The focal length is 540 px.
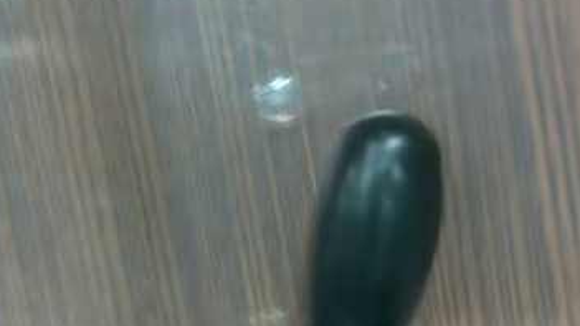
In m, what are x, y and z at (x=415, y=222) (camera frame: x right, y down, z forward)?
(0.026, 0.012, 0.112)

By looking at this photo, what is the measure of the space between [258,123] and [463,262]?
0.053 meters

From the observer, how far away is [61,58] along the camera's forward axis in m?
0.116

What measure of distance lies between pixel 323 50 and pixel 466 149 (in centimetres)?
3.7

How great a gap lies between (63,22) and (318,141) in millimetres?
60

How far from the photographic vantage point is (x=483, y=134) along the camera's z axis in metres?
0.115

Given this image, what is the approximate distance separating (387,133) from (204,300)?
0.053 m

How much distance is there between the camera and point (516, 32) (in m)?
0.115

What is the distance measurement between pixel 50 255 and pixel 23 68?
0.136 ft

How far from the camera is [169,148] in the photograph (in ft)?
0.380

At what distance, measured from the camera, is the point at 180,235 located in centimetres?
11.6

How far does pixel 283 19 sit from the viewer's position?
11.5 cm

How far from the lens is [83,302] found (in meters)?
0.117

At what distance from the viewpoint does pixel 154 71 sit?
0.380 feet

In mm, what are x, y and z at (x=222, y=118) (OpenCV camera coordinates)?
(-15, -9, 116)

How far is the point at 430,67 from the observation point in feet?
0.377

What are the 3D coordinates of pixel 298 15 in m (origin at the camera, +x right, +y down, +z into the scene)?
(0.002, -0.031, 0.115)
